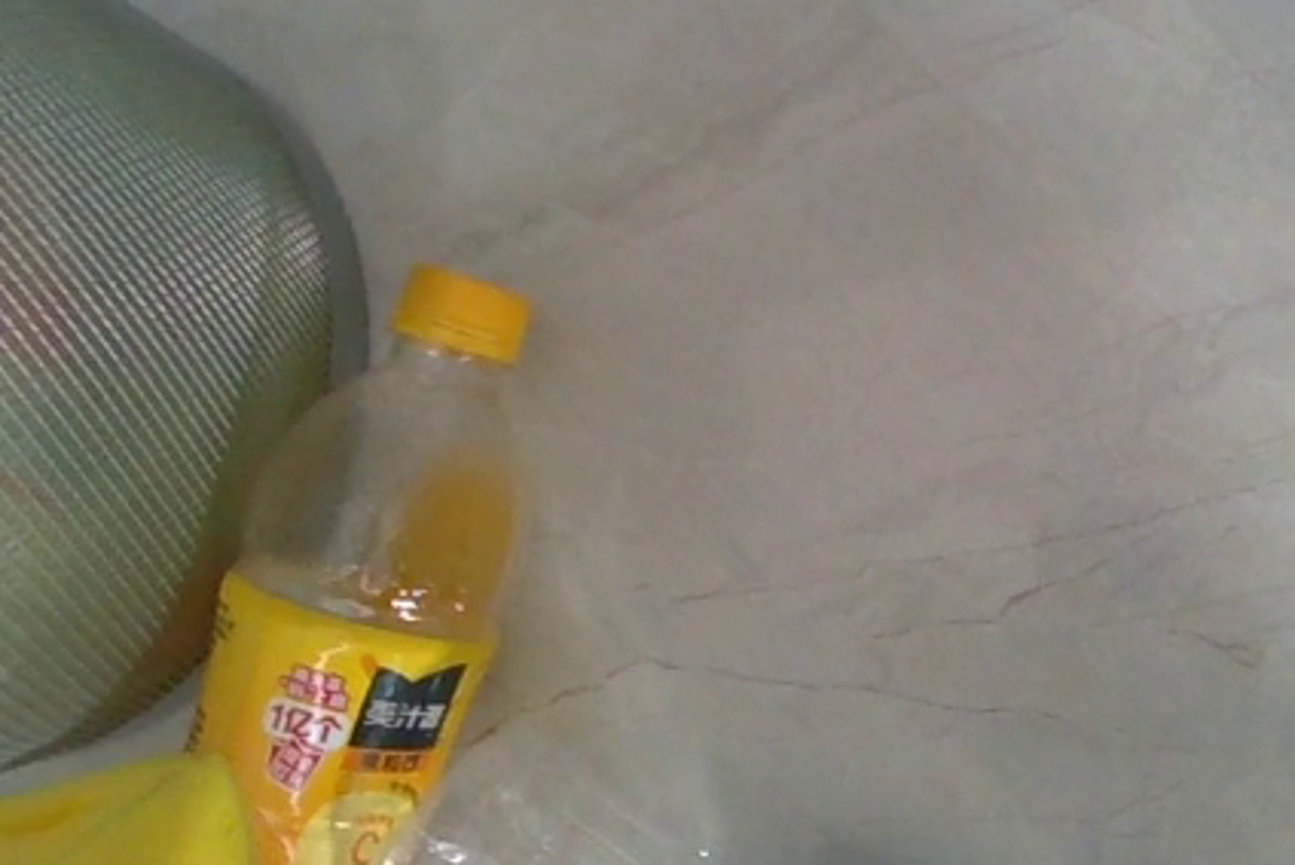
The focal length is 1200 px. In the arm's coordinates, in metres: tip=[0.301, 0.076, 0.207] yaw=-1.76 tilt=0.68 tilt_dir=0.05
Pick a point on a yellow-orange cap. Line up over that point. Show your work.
Yellow-orange cap: at (453, 310)
Going straight down, the gripper lands at: (1002, 665)
Offset right in the image ≈ -0.120 m
Offset up in the image ≈ 0.083 m
Image right, in the arm's axes = (cos(yaw), sin(yaw)) = (cos(-1.76), sin(-1.76)) = (-0.188, -0.982)
Image up, in the arm's axes = (-sin(yaw), cos(yaw)) = (0.982, -0.188)
Move = offset right × image right + offset up × image up = -0.120 × (-0.188, -0.982) + 0.083 × (0.982, -0.188) = (0.104, 0.102) m
Goal = tip + move = (0.301, 0.076) + (0.104, 0.102) = (0.405, 0.178) m
Distance to move = √(0.104² + 0.102²) = 0.146 m
Already lined up (within 0.02 m)? 0.146 ≥ 0.02, so no
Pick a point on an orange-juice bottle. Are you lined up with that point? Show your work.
Orange-juice bottle: at (352, 631)
Going straight down, the gripper lands at: (1002, 665)
Offset right in the image ≈ -0.134 m
Offset up in the image ≈ 0.010 m
Image right, in the arm's axes = (cos(yaw), sin(yaw)) = (cos(-1.76), sin(-1.76)) = (-0.188, -0.982)
Image up, in the arm's axes = (-sin(yaw), cos(yaw)) = (0.982, -0.188)
Move = offset right × image right + offset up × image up = -0.134 × (-0.188, -0.982) + 0.010 × (0.982, -0.188) = (0.035, 0.130) m
Goal = tip + move = (0.301, 0.076) + (0.035, 0.130) = (0.336, 0.206) m
Distance to move = √(0.035² + 0.130²) = 0.135 m
Lined up (within 0.02 m)? 0.135 ≥ 0.02, so no
